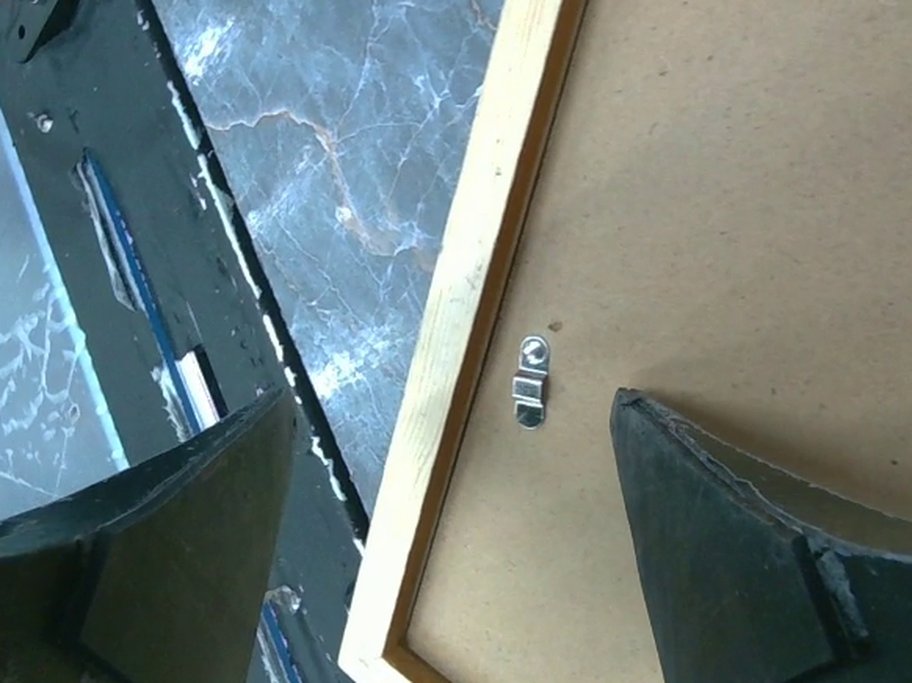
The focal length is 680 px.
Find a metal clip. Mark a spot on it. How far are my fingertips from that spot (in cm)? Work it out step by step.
Where the fingertips would meet: at (451, 404), depth ≈ 15.0 cm
Metal clip: at (533, 357), depth ≈ 16.7 cm
Ahead = object depth - fingertip depth = 16.7 - 15.0 = 1.7 cm
Right of the fingertips ≈ 2.0 cm
Down from the fingertips ≈ -0.9 cm
Straight-line distance = sqrt(ahead^2 + right^2 + down^2) = sqrt(1.7^2 + 2.0^2 + (-0.9)^2) = 2.8 cm
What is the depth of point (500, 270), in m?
0.16
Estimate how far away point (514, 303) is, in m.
0.17
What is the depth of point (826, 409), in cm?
13.2
